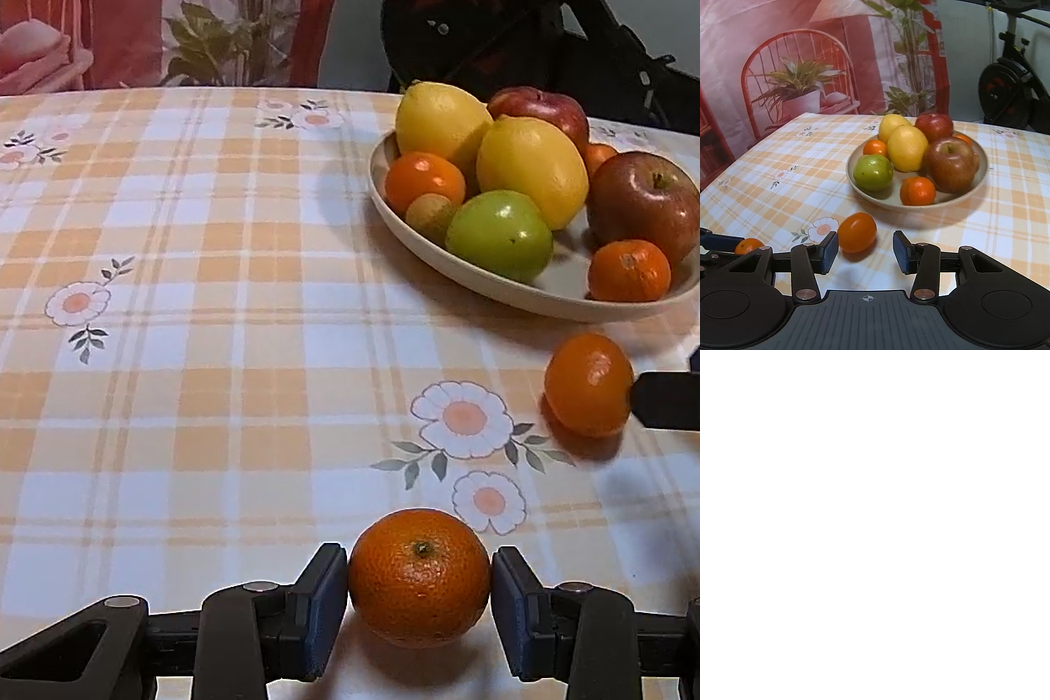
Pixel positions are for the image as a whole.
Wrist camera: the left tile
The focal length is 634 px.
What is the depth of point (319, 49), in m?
0.964
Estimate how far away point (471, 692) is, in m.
0.175
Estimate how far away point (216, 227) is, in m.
0.301
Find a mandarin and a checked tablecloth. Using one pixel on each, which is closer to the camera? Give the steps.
Mandarin: at (419, 576), depth ≈ 14.3 cm
Checked tablecloth: at (90, 388), depth ≈ 22.3 cm
Depths: 14.3 < 22.3
Closer: mandarin
